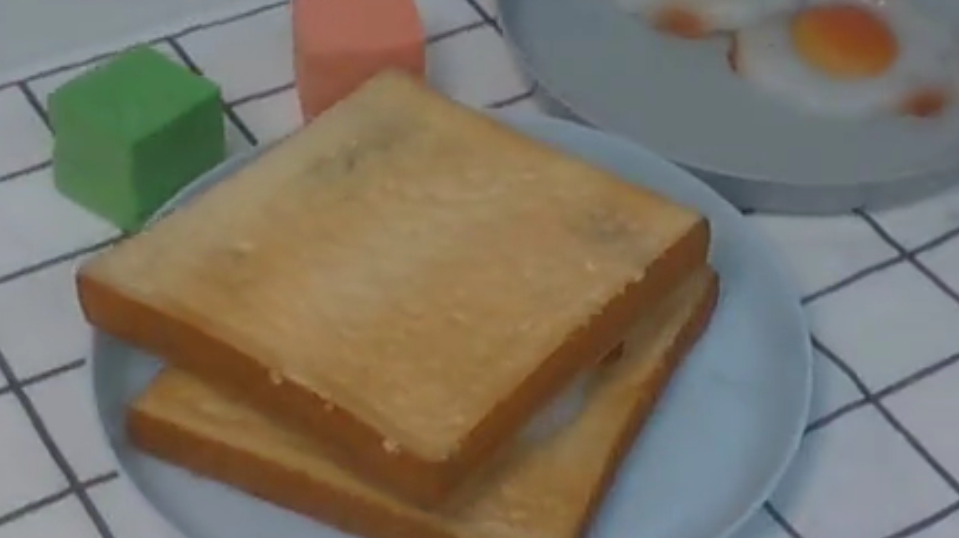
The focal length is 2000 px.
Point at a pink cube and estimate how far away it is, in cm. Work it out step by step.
Position in the image: (353, 18)
Endpoints: (295, 52), (423, 41)
Apparent span = √((423 − 295)² + (52 − 41)²) = 128 px
Physical span ≈ 3.8 cm
Depth = focal length × physical span / apparent span = 2000 × 3.8 / 128 = 59.4 cm
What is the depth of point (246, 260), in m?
0.511
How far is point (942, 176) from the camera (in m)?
0.615
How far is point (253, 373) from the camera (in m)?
0.484
